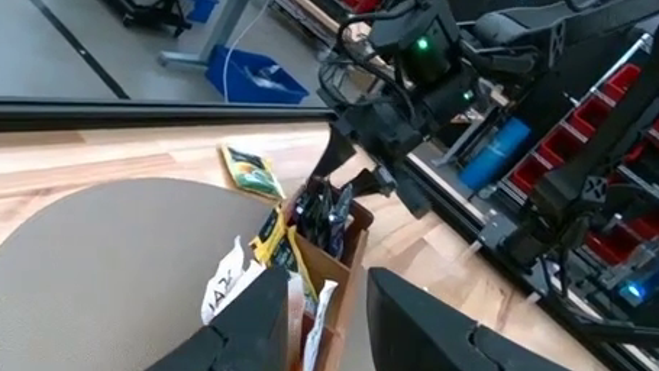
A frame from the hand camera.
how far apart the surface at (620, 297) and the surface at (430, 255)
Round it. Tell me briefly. ~377 cm
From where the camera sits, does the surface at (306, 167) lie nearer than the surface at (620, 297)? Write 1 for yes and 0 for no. 1
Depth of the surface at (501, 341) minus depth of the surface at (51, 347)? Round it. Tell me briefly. Around -16 cm, I think.
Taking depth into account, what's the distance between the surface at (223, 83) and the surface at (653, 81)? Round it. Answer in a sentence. I'd say 247 cm.
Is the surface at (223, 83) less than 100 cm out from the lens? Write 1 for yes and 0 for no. 0
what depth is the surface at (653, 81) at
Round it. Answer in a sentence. The depth is 59 cm.
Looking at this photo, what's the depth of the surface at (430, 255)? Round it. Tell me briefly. Depth: 62 cm.
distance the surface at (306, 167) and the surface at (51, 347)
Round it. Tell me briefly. Around 41 cm, point to point.
